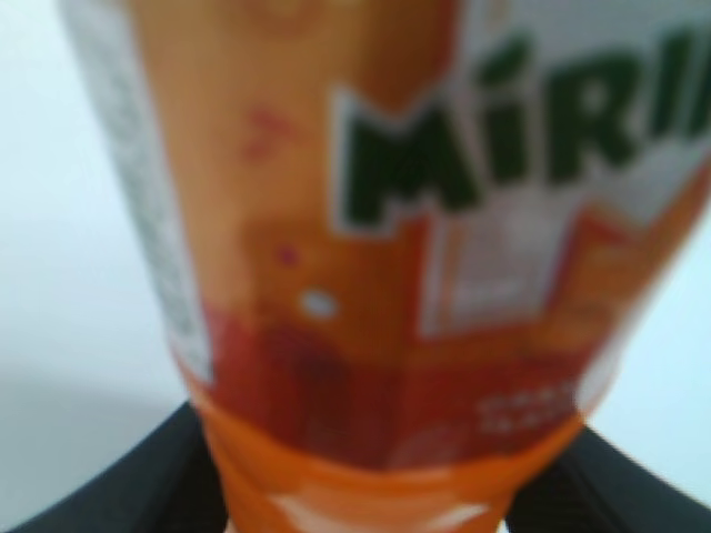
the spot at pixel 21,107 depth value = 28.6 cm
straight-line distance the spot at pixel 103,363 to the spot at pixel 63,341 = 1.8 cm
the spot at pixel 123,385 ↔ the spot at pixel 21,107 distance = 19.3 cm
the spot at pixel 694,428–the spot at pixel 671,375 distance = 1.7 cm
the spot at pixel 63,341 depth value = 18.1 cm
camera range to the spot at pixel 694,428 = 16.3 cm
